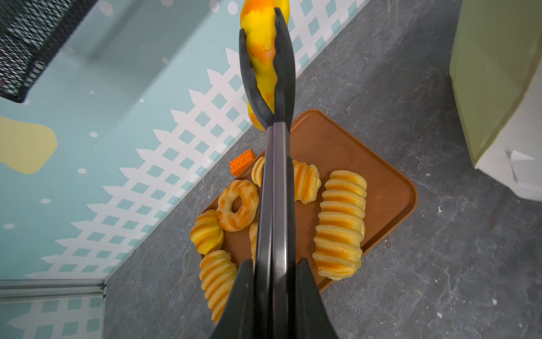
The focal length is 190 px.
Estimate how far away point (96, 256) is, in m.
0.550
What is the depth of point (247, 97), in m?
0.124
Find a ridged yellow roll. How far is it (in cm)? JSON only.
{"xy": [207, 232], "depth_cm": 38.1}
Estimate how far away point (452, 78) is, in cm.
28.6
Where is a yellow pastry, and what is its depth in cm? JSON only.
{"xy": [234, 221], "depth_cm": 37.2}
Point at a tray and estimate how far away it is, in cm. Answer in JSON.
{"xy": [322, 145], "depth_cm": 37.3}
